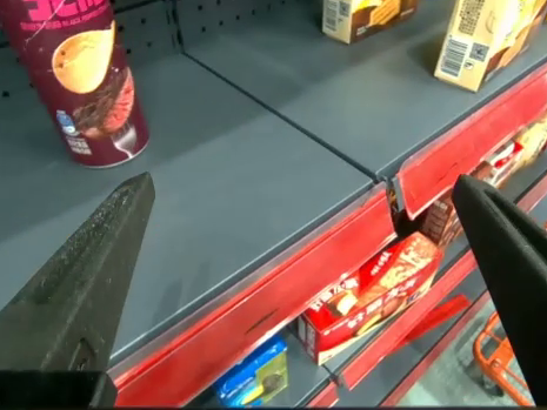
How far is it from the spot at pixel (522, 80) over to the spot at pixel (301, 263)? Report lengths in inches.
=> 11.1 in
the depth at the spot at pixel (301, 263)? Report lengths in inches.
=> 9.8 in
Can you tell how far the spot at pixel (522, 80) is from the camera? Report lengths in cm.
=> 35.6 cm
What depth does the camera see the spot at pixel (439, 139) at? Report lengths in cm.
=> 30.3 cm
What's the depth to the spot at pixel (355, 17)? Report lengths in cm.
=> 39.9 cm
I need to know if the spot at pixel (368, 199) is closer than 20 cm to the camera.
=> No
